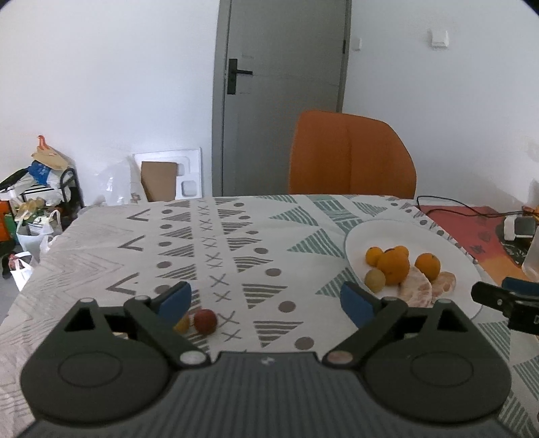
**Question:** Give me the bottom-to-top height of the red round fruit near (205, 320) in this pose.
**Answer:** 1.8 centimetres.

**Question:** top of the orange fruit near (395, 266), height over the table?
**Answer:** 4.2 centimetres.

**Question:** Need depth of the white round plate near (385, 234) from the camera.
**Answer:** 35.0 centimetres.

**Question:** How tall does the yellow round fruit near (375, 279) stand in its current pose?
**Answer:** 2.9 centimetres.

